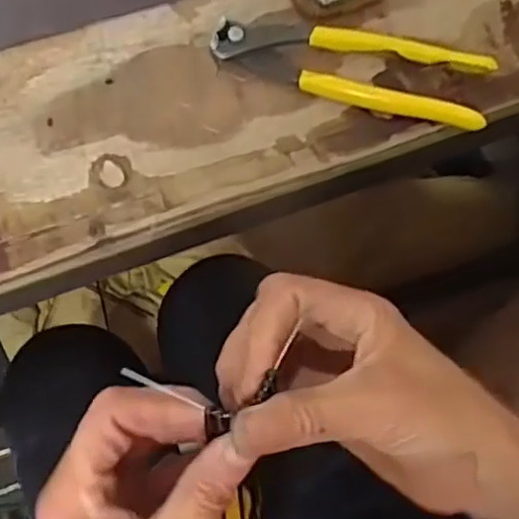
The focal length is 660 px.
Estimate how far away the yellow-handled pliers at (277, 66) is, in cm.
39.6
